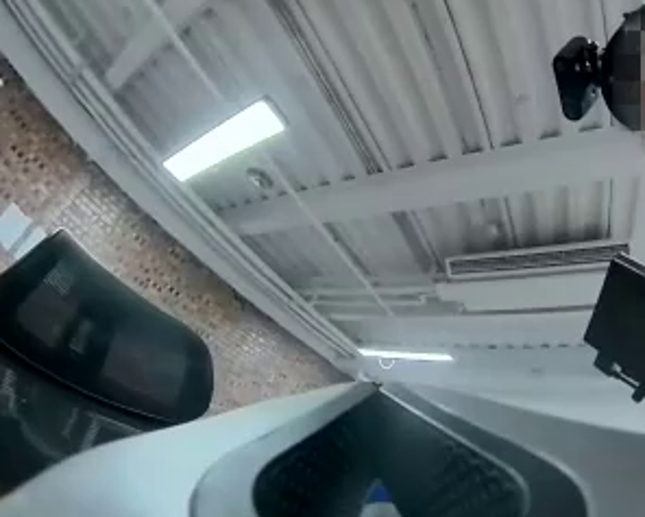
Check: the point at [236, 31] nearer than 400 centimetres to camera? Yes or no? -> yes
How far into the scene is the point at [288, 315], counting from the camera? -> 416.6 centimetres
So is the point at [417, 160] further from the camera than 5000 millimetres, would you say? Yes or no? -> no
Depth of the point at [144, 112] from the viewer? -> 265.6 centimetres
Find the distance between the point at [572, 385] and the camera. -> 314.5 centimetres
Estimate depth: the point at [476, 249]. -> 266.0 centimetres
